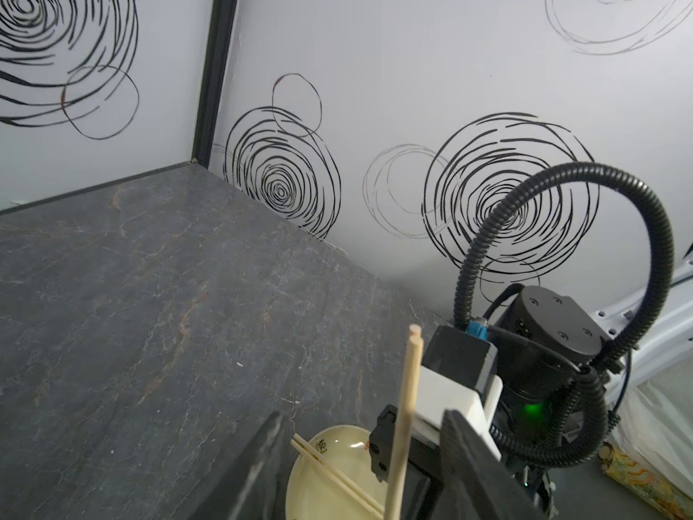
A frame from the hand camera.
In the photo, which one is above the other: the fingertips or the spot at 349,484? The fingertips appear above the spot at 349,484 in the photo.
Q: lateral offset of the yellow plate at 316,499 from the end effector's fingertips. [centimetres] Maybe 5.1 centimetres to the left.
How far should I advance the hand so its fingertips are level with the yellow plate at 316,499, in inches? Roughly 4.6 inches ahead of the tips.
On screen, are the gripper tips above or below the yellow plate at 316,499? The gripper tips appear above the yellow plate at 316,499 in the photo.
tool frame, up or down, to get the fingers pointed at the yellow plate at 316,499 Move down.
